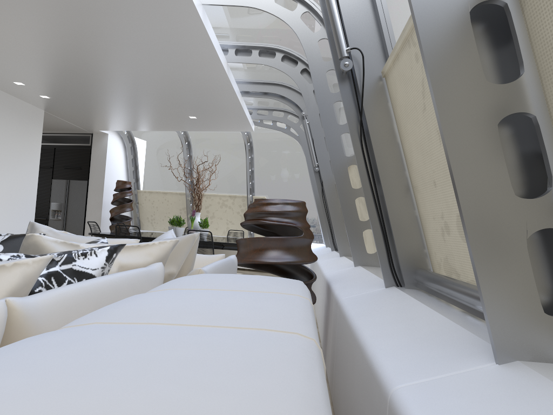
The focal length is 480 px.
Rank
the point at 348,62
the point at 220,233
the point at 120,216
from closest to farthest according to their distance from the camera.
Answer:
the point at 348,62, the point at 120,216, the point at 220,233

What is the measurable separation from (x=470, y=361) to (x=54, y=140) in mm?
13168

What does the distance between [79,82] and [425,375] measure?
6886 millimetres

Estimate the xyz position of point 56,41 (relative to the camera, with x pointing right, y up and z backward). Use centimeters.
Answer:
(-243, 183, -530)

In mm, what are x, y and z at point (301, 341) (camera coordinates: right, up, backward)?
(38, -207, -741)

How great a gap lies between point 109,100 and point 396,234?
6.48 meters

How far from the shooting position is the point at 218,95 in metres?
7.04

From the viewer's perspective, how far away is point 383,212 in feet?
8.97

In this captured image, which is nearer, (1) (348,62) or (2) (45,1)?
(1) (348,62)

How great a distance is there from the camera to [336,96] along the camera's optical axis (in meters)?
4.33

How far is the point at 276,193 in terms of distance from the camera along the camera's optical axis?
36.0ft

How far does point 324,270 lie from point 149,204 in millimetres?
8180

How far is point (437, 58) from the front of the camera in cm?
122

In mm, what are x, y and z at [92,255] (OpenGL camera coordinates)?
(-530, -138, -1381)

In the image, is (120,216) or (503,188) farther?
(120,216)

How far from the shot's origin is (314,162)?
727cm

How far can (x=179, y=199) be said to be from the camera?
38.3ft

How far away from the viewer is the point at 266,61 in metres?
5.94

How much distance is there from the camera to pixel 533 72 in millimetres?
1202

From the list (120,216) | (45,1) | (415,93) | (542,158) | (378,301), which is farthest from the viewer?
(120,216)

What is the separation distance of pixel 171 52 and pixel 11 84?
336 cm

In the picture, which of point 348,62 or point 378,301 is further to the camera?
point 348,62

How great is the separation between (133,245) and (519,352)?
4.07 ft
